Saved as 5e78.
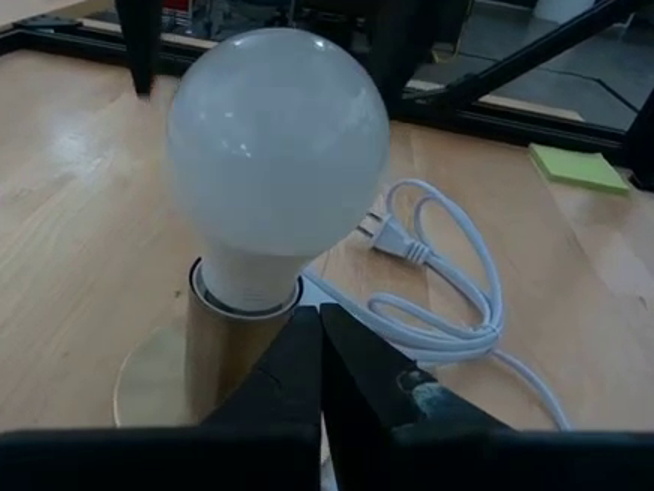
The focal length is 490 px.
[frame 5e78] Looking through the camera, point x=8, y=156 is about 34.5 cm away.
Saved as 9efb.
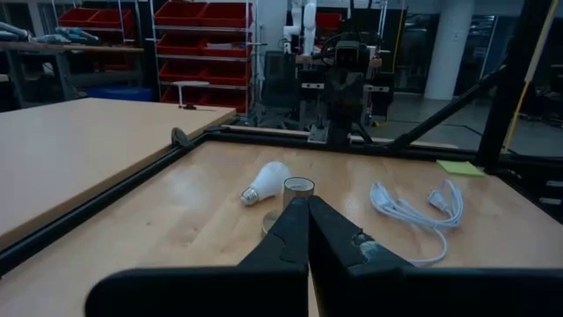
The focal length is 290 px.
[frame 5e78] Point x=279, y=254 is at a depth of 12.3 cm.
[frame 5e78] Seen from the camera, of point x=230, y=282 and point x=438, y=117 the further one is point x=438, y=117.
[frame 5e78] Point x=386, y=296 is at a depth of 27.5 cm.
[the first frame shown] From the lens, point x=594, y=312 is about 33.4 cm away.
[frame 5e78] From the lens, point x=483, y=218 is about 40.8 cm away.
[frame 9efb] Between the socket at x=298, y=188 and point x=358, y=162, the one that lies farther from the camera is point x=358, y=162.
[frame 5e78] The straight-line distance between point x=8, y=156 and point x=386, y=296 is 30.0 cm.
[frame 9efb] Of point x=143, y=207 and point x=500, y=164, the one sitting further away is point x=500, y=164.
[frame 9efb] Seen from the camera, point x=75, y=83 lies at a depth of 323.2 cm.
